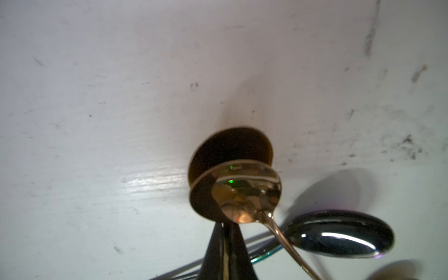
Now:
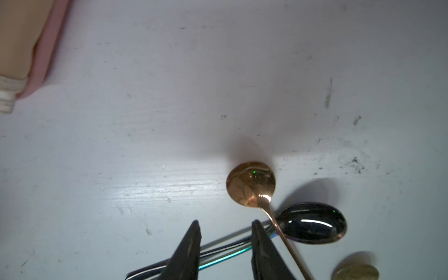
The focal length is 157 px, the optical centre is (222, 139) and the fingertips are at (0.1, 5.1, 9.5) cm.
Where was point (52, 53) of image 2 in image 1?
out of view
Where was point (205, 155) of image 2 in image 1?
[174, 148]
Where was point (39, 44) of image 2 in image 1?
out of view
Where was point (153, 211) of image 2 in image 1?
[117, 225]
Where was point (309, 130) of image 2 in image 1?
[336, 96]
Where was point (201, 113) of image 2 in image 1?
[155, 80]
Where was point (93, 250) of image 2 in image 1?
[56, 272]
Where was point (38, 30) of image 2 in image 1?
out of view
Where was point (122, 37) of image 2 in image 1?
out of view
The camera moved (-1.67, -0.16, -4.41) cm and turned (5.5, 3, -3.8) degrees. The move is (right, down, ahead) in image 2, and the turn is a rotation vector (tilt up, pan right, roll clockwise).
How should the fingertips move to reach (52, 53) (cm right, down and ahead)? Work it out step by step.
In image 1: out of view, so can't triangulate
Depth by eye ≈ 10.1 cm
Right of the camera ≈ -11.0 cm
Down from the camera ≈ -5.2 cm
From the fingertips = (right, down, depth) - fingertips = (-11.0, -5.2, 10.1) - (0.1, 5.1, 9.5) = (-11.1, -10.3, 0.6) cm
Would the fingertips close on that exact spot? no
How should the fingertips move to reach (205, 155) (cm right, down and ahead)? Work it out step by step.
In image 1: (174, 148)
Lens distortion: small
With the camera's turn undone = (174, 148) rotated by (-5.5, -3, 3.8) degrees = (163, 160)
Shift in x = 163 - 205 = -42 px
Pixels from centre = 163 - 222 = -59 px
Depth = (focal length · move right - pixels from centre · move ahead) / shift = (157 · (-1.67) - (-59) · (-4.41)) / (-42) = (-262.19 - 260.19) / (-42) = -522.38 / (-42) = 12.4 cm
Right of the camera = (x - centre x) · depth / focal length = (205 - 222) · 12.4 / 157 = -1.3 cm
Down from the camera = (y - centre y) · depth / focal length = (155 - 139) · 12.4 / 157 = 1.3 cm
From the fingertips = (right, down, depth) - fingertips = (-1.3, 1.3, 12.4) - (0.1, 5.1, 9.5) = (-1.4, -3.8, 2.9) cm
Would the fingertips close on that exact spot? no
